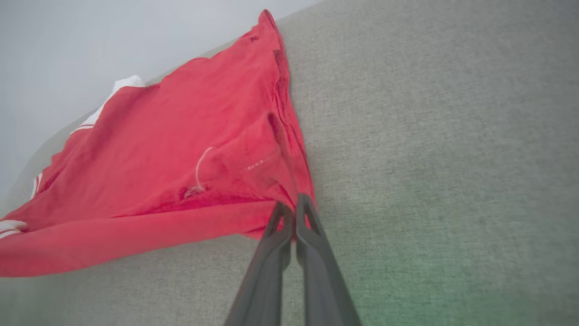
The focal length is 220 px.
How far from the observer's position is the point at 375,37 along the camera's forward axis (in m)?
0.203

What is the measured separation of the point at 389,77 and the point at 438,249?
125 mm

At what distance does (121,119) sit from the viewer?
304 millimetres

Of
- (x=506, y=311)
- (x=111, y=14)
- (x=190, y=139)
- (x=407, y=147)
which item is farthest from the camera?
(x=111, y=14)

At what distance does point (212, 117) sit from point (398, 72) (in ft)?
0.543

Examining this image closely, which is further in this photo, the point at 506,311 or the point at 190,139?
the point at 190,139

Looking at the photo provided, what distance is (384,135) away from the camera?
0.150m

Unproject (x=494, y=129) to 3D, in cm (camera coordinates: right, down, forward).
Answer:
(11.9, -1.9, 12.6)

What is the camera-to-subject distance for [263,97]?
0.188m

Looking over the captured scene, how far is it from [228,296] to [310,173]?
0.098 m

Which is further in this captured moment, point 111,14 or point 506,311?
point 111,14

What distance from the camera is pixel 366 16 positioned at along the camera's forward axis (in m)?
0.226

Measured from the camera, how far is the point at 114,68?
1.825 ft

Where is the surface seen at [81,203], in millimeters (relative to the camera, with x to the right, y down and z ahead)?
(-236, 47, 244)

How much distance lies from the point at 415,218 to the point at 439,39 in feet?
0.482

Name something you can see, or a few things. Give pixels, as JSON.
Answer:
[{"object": "garment", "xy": [180, 172]}]

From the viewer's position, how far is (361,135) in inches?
6.16

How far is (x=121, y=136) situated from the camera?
0.922 feet
